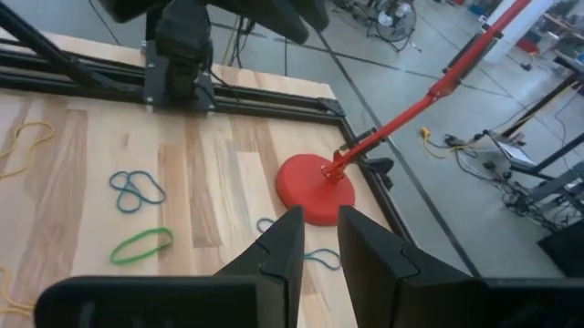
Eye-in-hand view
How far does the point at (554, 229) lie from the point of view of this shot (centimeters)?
The point at (554, 229) sits about 241.8 cm away.
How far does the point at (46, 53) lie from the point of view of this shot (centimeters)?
The point at (46, 53) sits about 42.8 cm away.
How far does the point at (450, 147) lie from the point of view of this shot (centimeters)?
The point at (450, 147) sits about 282.7 cm away.
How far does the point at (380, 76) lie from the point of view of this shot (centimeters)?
The point at (380, 76) sits about 342.9 cm away.
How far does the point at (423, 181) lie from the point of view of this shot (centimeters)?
The point at (423, 181) sits about 228.1 cm away.
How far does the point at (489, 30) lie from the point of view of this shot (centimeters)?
The point at (489, 30) sits about 41.9 cm away.
